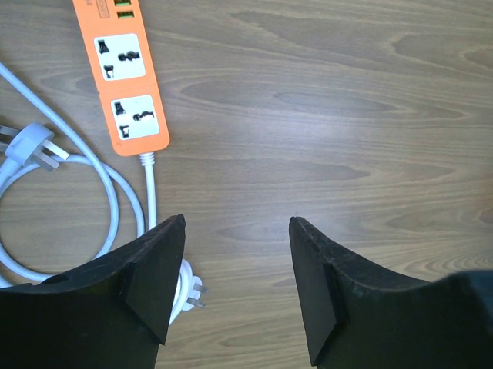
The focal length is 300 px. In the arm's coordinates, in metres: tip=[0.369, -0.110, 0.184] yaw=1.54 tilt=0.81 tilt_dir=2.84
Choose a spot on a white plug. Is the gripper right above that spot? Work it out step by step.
White plug: at (27, 147)
Going straight down, the gripper lands at: (199, 185)
Gap right in the image ≈ -0.138 m
Gap up in the image ≈ 0.039 m
Image right, in the arm's axes = (cos(yaw), sin(yaw)) = (cos(1.54), sin(1.54)) = (0.031, 1.000)
Image up, in the arm's axes = (-sin(yaw), cos(yaw)) = (-1.000, 0.031)
Move = gap right · image right + gap up · image up = -0.138 · (0.031, 1.000) + 0.039 · (-1.000, 0.031) = (-0.043, -0.137) m
New position = tip + move = (0.369, -0.110) + (-0.043, -0.137) = (0.326, -0.247) m
Length of the move = √((-0.043)² + (-0.137)²) = 0.144 m
Lined up (within 0.02 m)? 0.144 ≥ 0.02, so no
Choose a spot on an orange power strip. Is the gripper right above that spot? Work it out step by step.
Orange power strip: at (127, 77)
Going straight down, the gripper lands at: (199, 185)
Gap right in the image ≈ -0.061 m
Gap up in the image ≈ 0.096 m
Image right, in the arm's axes = (cos(yaw), sin(yaw)) = (cos(1.54), sin(1.54)) = (0.031, 1.000)
Image up, in the arm's axes = (-sin(yaw), cos(yaw)) = (-1.000, 0.031)
Move = gap right · image right + gap up · image up = -0.061 · (0.031, 1.000) + 0.096 · (-1.000, 0.031) = (-0.098, -0.058) m
New position = tip + move = (0.369, -0.110) + (-0.098, -0.058) = (0.271, -0.168) m
Length of the move = √((-0.098)² + (-0.058)²) = 0.114 m
Lined up (within 0.02 m)? 0.114 ≥ 0.02, so no
